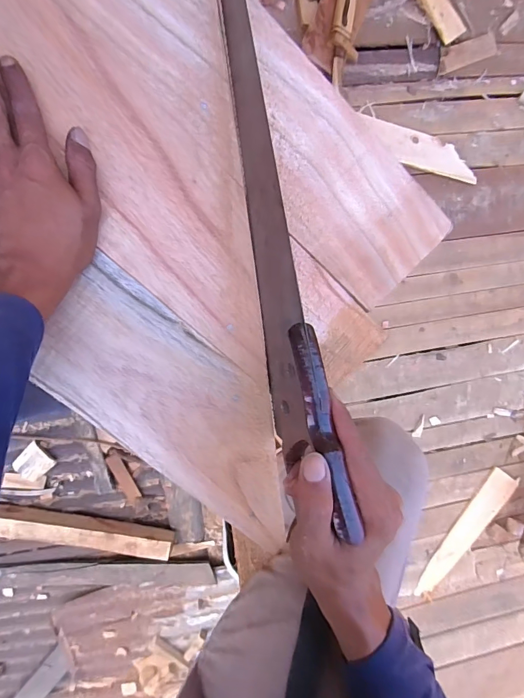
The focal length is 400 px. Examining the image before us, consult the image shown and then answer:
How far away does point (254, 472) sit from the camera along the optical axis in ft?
1.218

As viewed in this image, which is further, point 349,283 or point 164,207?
point 349,283

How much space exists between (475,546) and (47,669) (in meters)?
1.805

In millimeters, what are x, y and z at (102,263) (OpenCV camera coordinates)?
(-130, -70, 326)

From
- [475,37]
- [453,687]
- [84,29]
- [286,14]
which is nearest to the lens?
[84,29]

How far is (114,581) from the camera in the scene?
5.204 ft

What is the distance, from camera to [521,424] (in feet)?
4.346

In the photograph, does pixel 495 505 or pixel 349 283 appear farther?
pixel 495 505

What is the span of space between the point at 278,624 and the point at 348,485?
17.1 cm

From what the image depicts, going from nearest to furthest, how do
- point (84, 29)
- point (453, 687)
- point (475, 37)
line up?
1. point (84, 29)
2. point (475, 37)
3. point (453, 687)

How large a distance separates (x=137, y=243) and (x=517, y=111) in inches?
57.87

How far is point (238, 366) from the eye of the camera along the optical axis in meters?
0.357

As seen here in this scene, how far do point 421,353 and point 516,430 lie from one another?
1.431ft

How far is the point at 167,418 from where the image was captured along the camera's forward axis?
351mm

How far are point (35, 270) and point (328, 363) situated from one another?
249 mm

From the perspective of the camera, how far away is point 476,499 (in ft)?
4.298

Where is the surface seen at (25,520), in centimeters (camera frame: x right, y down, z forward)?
(-92.5, 67.2, 156.8)

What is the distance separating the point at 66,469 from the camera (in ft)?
5.132

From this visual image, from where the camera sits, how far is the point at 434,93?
117.9cm

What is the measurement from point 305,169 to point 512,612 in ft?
5.558

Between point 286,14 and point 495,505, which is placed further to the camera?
point 495,505

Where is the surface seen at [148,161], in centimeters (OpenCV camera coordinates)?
(-9.2, -15.2, 32.4)

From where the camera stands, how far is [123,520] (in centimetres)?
161.5
